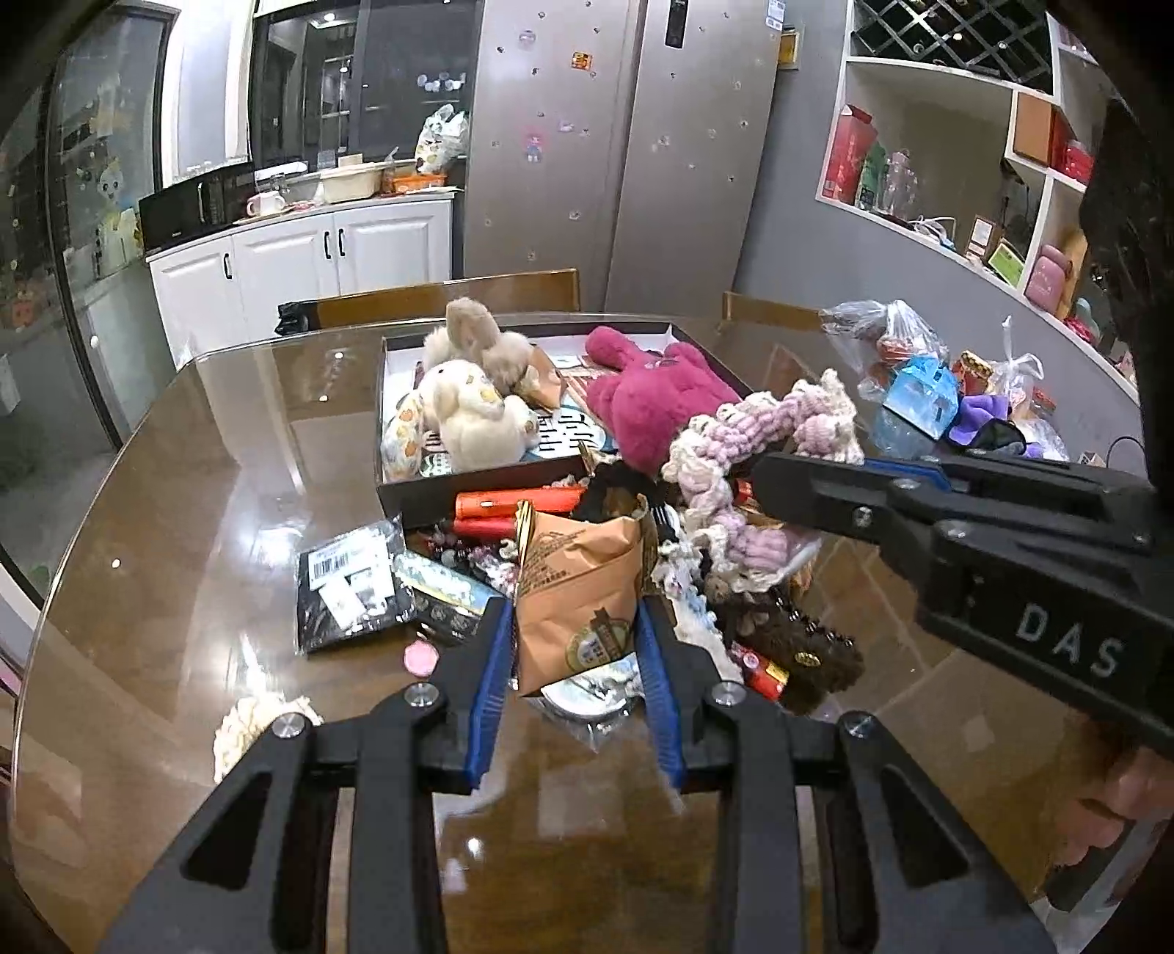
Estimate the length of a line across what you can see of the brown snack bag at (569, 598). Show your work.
Real size: about 3.0 cm
Edges: (516, 597), (636, 600)
Size in the image = sqrt((636 - 516)^2 + (600 - 597)^2) = 120 px
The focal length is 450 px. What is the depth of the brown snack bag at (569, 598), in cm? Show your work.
Depth = focal length * real size / size in the image = 450 * 3.0 / 120 = 11.2 cm
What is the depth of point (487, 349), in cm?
35.0
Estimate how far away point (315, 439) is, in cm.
33.7
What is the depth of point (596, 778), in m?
0.181
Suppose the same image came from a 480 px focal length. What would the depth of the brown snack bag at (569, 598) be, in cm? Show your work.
Depth = focal length * real size / size in the image = 480 * 3.0 / 120 = 12.0 cm
